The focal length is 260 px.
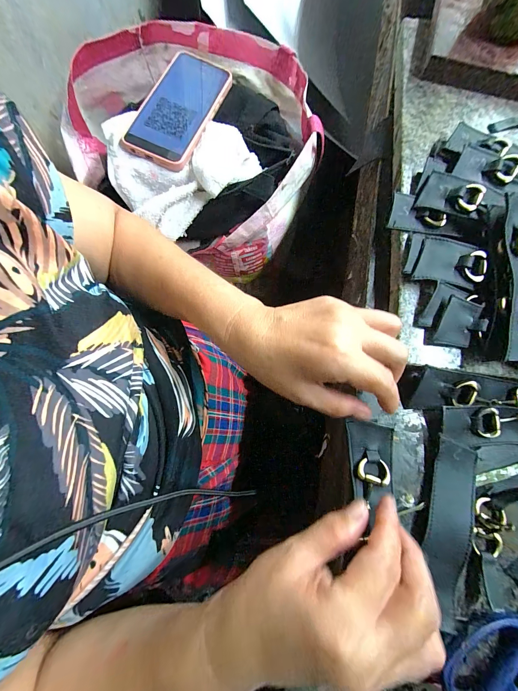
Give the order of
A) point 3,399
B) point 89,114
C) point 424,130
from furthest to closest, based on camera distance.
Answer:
point 89,114, point 424,130, point 3,399

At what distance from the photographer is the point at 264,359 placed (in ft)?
0.608

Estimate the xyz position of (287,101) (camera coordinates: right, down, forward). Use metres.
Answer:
(0.043, -0.360, 0.388)

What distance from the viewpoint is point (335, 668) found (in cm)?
12.5

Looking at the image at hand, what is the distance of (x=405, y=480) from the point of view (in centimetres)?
21.4

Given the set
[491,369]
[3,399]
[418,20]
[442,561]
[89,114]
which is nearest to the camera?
[3,399]

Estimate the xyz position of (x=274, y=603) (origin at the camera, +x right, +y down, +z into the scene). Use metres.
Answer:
(0.009, 0.143, 0.146)

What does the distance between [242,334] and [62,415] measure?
0.133m

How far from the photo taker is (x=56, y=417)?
6.83 inches

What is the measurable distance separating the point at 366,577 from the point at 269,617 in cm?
5.7

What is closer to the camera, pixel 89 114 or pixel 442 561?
pixel 442 561

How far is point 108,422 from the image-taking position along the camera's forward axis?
195 mm

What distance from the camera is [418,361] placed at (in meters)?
0.219

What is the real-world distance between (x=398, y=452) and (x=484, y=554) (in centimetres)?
8.8

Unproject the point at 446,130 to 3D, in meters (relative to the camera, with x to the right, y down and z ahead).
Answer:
(0.192, -0.220, 0.270)

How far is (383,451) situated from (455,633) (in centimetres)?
12.4

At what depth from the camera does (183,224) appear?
337mm

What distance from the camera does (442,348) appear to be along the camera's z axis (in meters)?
0.220

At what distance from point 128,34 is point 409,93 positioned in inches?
14.52

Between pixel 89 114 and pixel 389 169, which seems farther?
pixel 89 114

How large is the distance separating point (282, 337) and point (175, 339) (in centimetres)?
15.9

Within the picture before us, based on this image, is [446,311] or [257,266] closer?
[446,311]

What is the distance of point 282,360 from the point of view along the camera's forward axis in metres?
0.179
